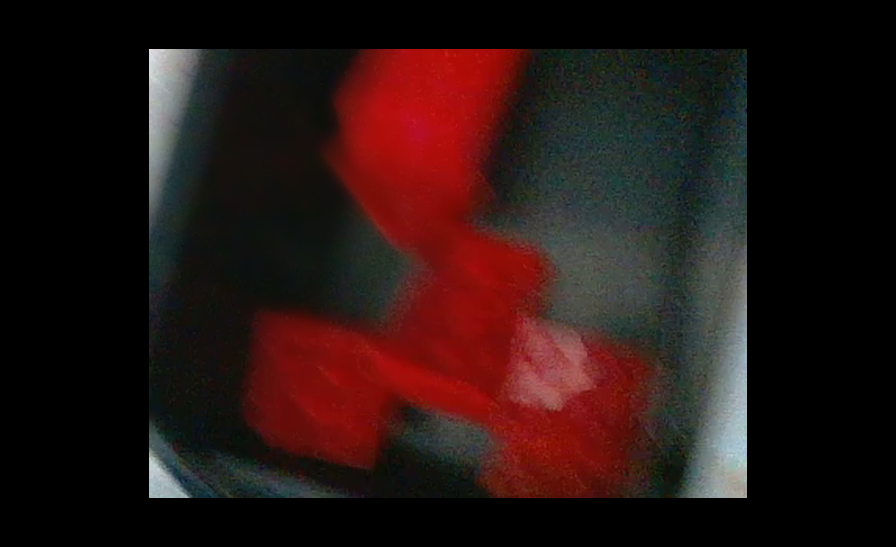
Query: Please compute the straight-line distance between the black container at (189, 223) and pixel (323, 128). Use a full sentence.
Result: The distance from the black container at (189, 223) to pixel (323, 128) is 5.2cm.
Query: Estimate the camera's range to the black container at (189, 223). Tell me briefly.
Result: The black container at (189, 223) sits 13.6cm from the camera.
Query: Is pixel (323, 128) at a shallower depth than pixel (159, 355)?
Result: No
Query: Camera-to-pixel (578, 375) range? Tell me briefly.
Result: The estimated depth of pixel (578, 375) from the camera is 15.5cm.
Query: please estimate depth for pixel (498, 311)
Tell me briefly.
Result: The picture puts pixel (498, 311) at a depth of 16.2cm.
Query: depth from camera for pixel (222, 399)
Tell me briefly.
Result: Pixel (222, 399) lies at roughly 16.0cm from the camera.
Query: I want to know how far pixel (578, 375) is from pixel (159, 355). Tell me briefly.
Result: The distance separating pixel (578, 375) and pixel (159, 355) is roughly 9.9cm.
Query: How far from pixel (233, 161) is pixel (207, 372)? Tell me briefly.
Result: The distance separating pixel (207, 372) and pixel (233, 161) is roughly 5.2cm.
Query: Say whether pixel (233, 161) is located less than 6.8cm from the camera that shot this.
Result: No
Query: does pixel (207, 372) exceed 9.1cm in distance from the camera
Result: Yes
